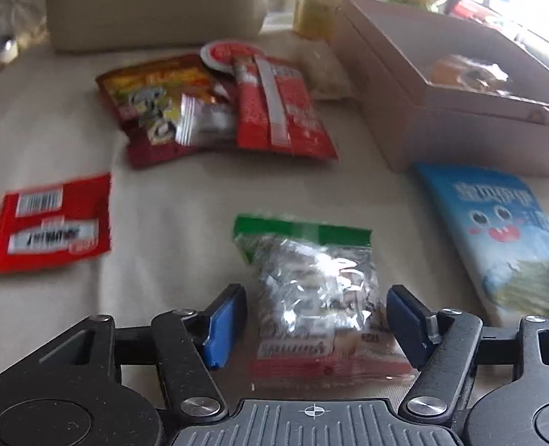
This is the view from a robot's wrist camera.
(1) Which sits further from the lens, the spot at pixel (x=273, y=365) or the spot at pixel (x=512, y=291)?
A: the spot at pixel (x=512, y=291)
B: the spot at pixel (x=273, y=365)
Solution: A: the spot at pixel (x=512, y=291)
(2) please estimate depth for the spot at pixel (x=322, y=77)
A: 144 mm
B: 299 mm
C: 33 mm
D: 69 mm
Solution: B: 299 mm
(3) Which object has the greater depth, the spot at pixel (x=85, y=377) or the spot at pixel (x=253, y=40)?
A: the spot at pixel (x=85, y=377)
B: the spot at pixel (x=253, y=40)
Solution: B: the spot at pixel (x=253, y=40)
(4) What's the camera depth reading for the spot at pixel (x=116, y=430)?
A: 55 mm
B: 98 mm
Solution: A: 55 mm
